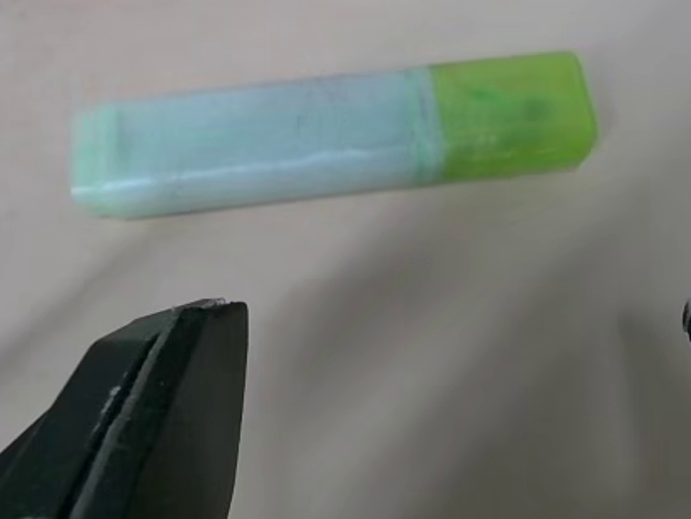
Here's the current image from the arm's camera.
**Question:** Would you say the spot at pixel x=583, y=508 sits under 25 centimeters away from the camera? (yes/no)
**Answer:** yes

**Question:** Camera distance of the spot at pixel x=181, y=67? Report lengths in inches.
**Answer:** 5.8 inches

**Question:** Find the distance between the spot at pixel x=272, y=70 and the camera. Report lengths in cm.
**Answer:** 14.7 centimeters

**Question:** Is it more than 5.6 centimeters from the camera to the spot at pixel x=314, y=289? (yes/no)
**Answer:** yes

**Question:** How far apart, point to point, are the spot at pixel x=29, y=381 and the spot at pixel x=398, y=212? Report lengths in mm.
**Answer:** 76 millimeters

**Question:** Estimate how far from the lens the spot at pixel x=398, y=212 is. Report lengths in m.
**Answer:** 0.135 meters

